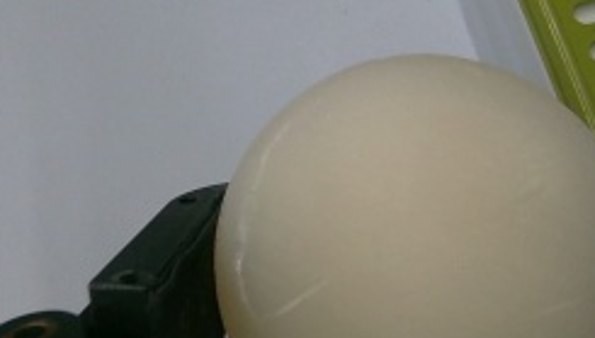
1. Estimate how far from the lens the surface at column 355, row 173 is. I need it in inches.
3.0
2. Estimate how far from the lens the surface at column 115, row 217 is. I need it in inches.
8.4
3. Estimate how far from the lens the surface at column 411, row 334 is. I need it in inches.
2.9
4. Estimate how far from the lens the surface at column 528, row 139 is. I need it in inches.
2.9
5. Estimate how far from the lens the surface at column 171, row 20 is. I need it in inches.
9.4
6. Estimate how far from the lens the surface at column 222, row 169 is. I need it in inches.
8.3
